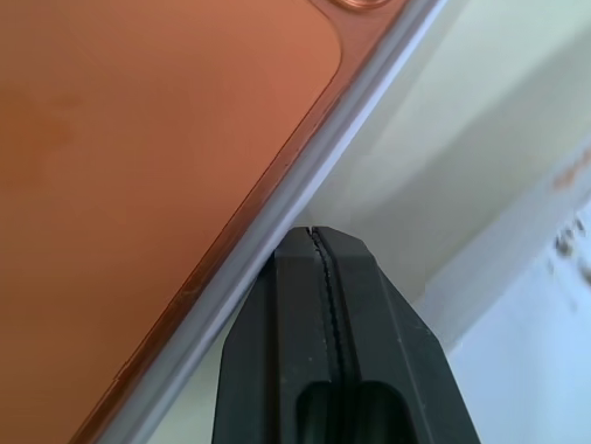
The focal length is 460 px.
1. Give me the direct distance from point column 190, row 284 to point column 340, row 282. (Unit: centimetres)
Roughly 2.5 centimetres.
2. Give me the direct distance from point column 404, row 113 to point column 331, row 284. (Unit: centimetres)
Roughly 5.3 centimetres.
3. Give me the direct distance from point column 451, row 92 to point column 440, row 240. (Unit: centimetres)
Roughly 3.5 centimetres.
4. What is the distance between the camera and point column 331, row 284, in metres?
Roughly 0.072 metres.
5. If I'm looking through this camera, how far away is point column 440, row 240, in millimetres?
Roughly 111 millimetres.
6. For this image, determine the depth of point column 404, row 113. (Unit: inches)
Roughly 4.2 inches.
